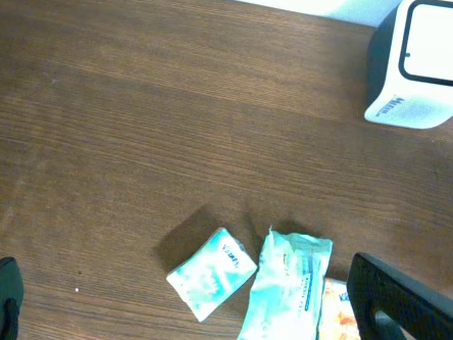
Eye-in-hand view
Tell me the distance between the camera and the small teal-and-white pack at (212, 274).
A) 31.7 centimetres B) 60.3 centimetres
A

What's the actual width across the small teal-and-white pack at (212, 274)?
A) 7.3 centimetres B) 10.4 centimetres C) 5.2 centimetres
C

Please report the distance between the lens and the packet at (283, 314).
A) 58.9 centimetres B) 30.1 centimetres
B

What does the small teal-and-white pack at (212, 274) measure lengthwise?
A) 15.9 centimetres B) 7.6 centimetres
B

